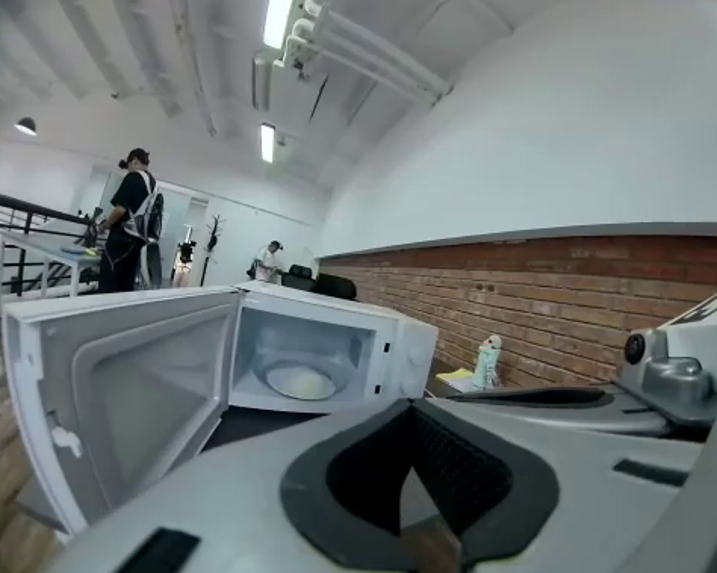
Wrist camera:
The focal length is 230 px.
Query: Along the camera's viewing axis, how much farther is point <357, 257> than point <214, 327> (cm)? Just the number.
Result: 246.2
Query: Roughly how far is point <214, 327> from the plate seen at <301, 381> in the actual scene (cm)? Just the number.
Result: 23.0
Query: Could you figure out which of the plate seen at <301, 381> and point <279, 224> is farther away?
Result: point <279, 224>
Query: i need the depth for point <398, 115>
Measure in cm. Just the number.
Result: 234.3
